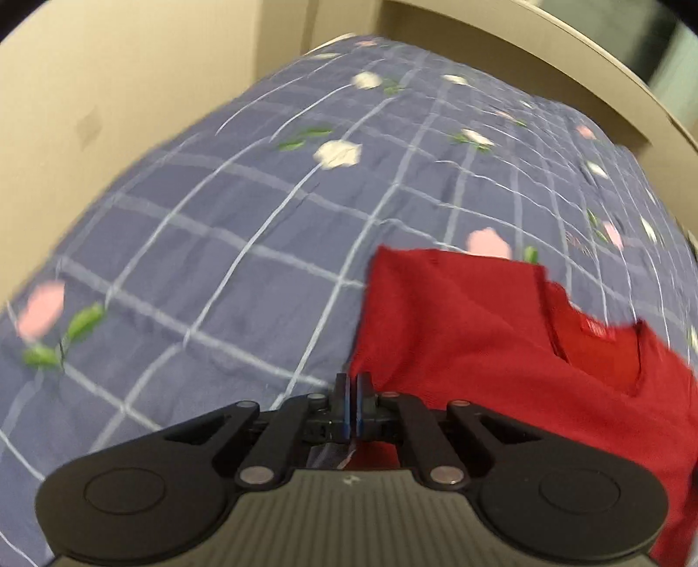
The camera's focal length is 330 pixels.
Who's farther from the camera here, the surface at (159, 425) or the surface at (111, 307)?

surface at (111, 307)

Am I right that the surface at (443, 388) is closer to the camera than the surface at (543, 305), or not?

yes

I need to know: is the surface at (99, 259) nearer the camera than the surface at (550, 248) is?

yes

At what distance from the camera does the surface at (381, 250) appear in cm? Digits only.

21.9

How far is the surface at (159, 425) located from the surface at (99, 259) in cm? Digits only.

12.8

